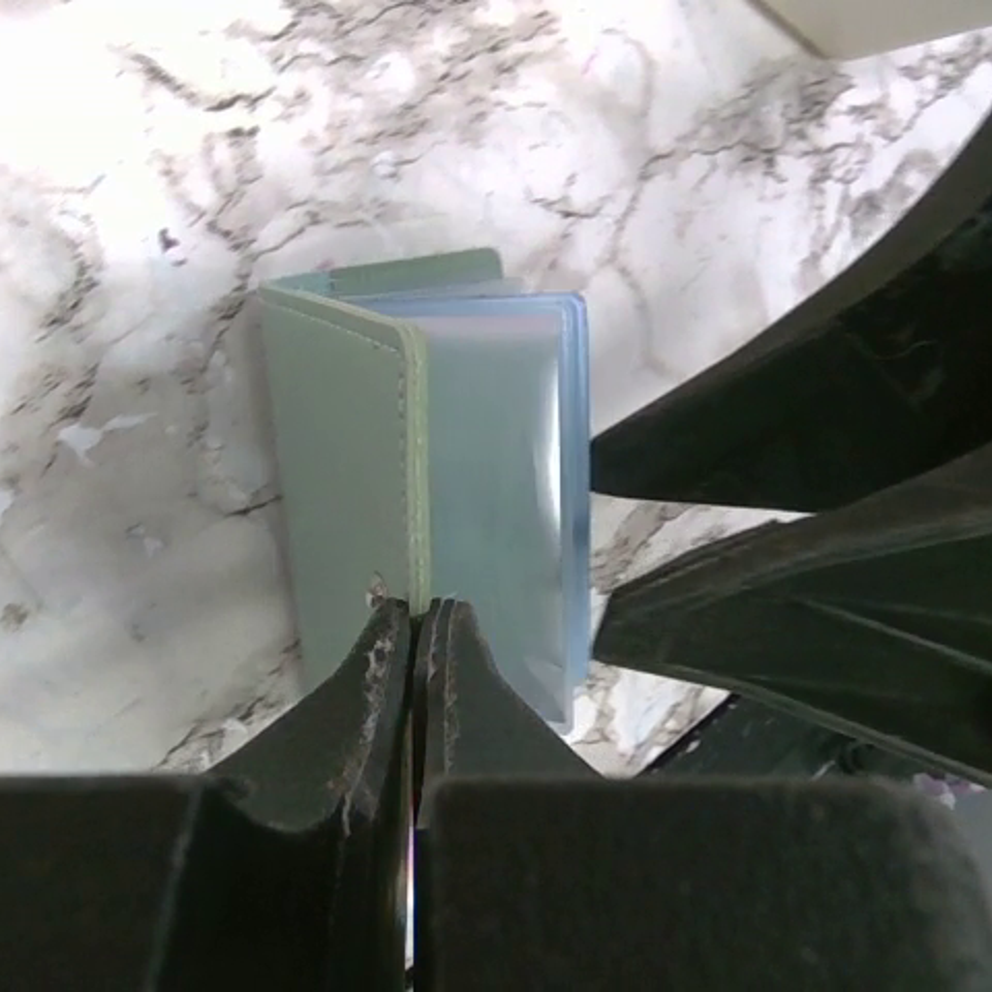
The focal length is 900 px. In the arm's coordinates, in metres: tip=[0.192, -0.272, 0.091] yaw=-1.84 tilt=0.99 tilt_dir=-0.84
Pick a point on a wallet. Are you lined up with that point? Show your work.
Wallet: at (472, 443)
Spot straight below the gripper: (227, 563)
Error right in the image ≈ 0.023 m
Error up in the image ≈ 0.028 m
Image right, in the arm's axes = (cos(yaw), sin(yaw)) = (cos(-1.84), sin(-1.84)) = (-0.266, -0.964)
Image up, in the arm's axes = (-sin(yaw), cos(yaw)) = (0.964, -0.266)
Move = error right × image right + error up × image up = 0.023 × (-0.266, -0.964) + 0.028 × (0.964, -0.266) = (0.021, -0.030) m
New position = tip + move = (0.192, -0.272) + (0.021, -0.030) = (0.213, -0.302) m
Length of the move = √(0.021² + (-0.030)²) = 0.037 m
Lined up (within 0.02 m)? 0.037 ≥ 0.02, so no
